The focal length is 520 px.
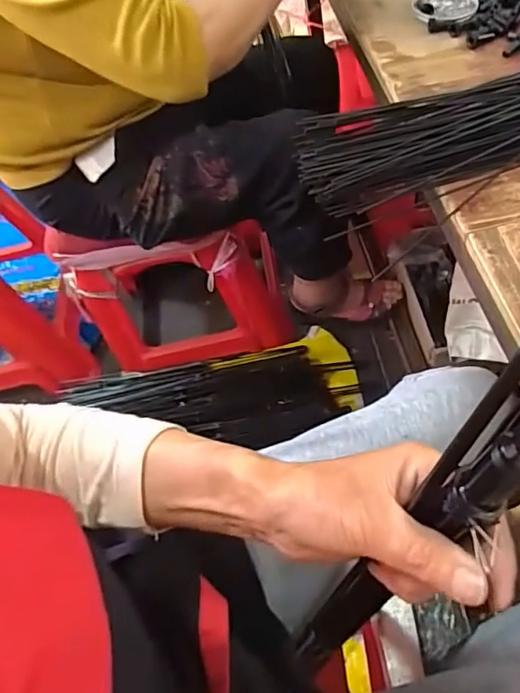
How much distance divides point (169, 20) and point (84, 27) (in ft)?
0.289

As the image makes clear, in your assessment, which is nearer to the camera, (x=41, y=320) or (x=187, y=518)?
(x=187, y=518)

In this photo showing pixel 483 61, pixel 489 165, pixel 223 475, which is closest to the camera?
pixel 223 475

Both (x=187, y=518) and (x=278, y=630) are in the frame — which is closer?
(x=187, y=518)

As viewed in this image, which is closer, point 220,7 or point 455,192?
point 455,192

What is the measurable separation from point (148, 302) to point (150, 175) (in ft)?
2.348

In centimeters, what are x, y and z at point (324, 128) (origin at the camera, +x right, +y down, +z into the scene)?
(7.4, -23.6, 52.7)

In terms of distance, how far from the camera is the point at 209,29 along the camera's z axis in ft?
1.896

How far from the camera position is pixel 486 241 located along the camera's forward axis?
0.431 m

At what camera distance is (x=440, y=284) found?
1040mm

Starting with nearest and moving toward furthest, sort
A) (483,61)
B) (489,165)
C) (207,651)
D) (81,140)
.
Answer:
(207,651), (489,165), (483,61), (81,140)

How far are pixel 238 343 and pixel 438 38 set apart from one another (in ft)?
2.466

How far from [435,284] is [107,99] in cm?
68.8

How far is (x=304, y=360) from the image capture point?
119.7 centimetres

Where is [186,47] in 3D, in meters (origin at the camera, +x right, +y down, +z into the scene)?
(-0.071, -0.326, 0.552)

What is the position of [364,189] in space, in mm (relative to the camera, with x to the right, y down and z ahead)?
(106, -156, 479)

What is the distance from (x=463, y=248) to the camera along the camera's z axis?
453 millimetres

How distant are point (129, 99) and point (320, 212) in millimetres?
294

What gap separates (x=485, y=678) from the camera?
0.389 meters

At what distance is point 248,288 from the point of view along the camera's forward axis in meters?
1.137

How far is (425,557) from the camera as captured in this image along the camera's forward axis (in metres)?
0.228

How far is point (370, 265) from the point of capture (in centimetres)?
108.9

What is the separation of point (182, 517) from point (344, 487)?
123 millimetres
